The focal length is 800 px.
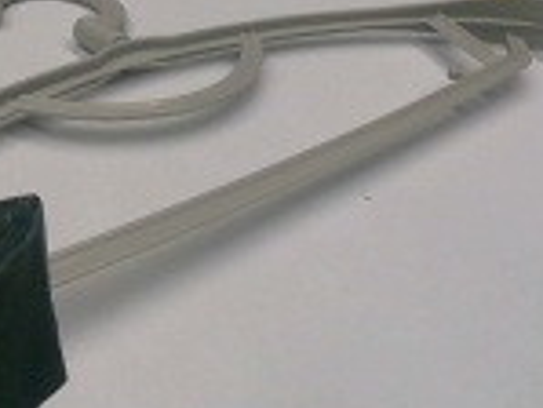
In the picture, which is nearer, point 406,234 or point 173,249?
point 173,249

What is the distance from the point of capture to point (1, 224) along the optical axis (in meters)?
0.088

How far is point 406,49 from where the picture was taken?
39.2cm

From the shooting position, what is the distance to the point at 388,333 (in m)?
0.233

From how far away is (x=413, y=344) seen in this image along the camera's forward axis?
231 millimetres

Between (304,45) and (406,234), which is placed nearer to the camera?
(406,234)

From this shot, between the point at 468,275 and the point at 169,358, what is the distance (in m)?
0.105

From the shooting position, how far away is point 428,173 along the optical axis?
305 mm

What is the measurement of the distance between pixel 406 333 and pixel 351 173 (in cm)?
8.0

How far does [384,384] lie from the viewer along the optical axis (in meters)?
0.218

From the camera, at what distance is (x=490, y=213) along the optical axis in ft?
0.956

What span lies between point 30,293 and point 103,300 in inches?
5.52

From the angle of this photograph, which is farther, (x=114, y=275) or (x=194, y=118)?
(x=194, y=118)

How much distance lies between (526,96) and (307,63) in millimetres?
106

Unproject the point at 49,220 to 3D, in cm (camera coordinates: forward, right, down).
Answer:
(24.7, -6.9, 0.5)

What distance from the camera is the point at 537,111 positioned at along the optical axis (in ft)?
1.193

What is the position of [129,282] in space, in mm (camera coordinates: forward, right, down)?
(232, -41, 23)

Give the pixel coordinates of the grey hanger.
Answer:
[235, 136]
